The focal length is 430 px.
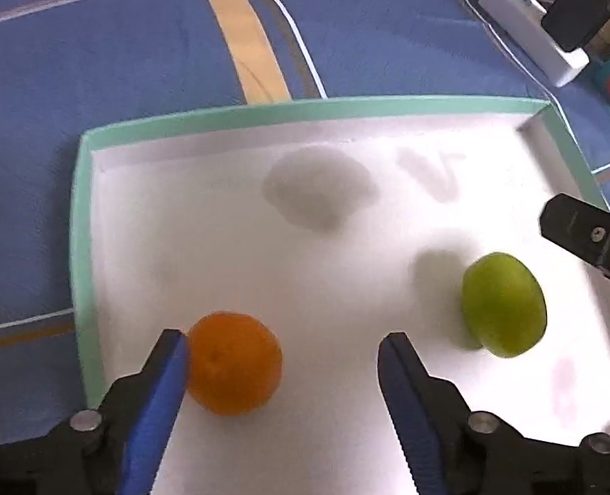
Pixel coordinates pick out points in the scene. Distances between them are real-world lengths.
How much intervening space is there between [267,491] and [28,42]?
0.933ft

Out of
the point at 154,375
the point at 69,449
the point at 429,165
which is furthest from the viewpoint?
the point at 429,165

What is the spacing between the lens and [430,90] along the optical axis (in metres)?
0.254

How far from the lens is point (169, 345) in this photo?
10.6cm

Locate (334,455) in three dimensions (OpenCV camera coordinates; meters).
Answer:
(0.013, 0.086, 0.162)

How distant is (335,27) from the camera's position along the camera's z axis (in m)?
0.257

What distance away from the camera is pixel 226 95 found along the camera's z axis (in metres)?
0.215

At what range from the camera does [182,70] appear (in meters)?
0.215

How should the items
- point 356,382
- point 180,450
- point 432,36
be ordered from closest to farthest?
1. point 180,450
2. point 356,382
3. point 432,36

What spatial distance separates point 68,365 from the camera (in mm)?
153

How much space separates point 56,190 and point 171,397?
134 millimetres

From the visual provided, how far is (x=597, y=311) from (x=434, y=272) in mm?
126

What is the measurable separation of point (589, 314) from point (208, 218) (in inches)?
9.03

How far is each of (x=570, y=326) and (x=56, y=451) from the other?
251 millimetres

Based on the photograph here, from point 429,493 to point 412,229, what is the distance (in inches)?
6.04

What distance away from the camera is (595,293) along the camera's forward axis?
22.5 cm

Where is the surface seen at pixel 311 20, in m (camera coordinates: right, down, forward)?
(0.006, -0.151, 0.254)

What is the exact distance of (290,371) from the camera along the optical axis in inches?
6.75

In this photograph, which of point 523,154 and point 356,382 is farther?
point 523,154

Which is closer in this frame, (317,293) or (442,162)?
(317,293)

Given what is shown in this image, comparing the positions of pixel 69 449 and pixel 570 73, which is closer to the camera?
pixel 69 449

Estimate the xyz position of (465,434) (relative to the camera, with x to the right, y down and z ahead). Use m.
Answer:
(0.032, 0.038, 0.075)

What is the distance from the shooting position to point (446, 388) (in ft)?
0.292
